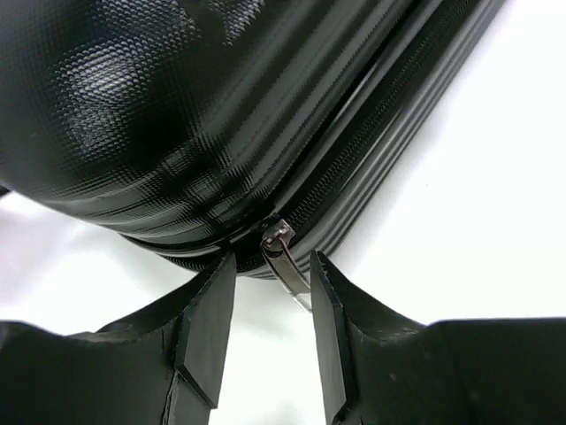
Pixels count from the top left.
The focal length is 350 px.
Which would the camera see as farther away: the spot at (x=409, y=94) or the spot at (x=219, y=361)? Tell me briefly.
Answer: My answer is the spot at (x=409, y=94).
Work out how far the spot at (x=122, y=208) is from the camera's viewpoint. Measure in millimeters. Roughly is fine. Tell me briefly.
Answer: I'd estimate 114 mm.
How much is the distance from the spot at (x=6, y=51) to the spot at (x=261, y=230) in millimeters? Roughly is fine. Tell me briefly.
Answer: Approximately 99 mm.
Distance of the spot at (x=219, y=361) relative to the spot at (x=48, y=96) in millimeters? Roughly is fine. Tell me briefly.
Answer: Looks like 91 mm.
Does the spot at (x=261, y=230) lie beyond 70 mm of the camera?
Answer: Yep.
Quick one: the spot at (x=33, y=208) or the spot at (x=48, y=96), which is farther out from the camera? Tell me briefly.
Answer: Looks like the spot at (x=33, y=208).
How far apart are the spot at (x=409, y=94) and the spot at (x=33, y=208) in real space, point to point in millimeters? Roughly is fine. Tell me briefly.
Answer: Just about 374 mm.
